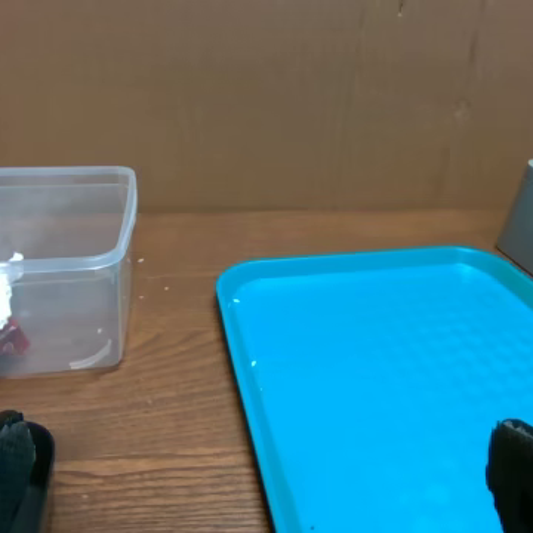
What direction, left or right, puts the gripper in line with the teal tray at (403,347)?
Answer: right
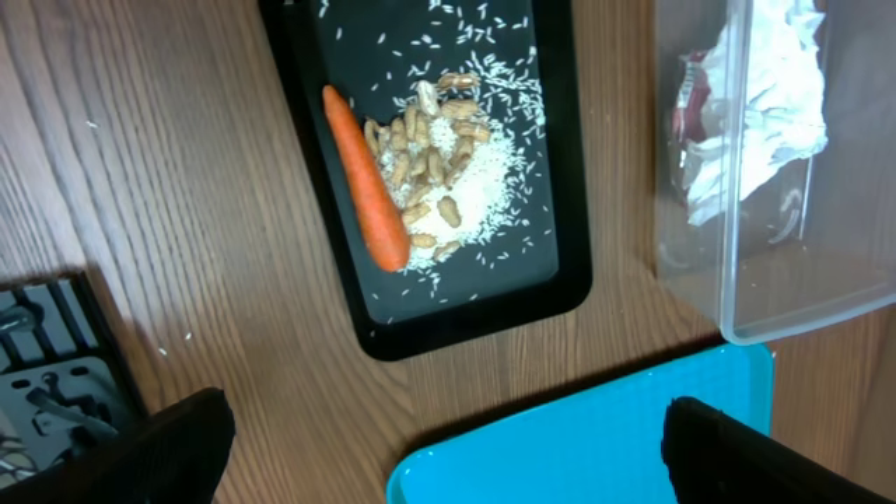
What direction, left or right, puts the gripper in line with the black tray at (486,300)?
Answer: right
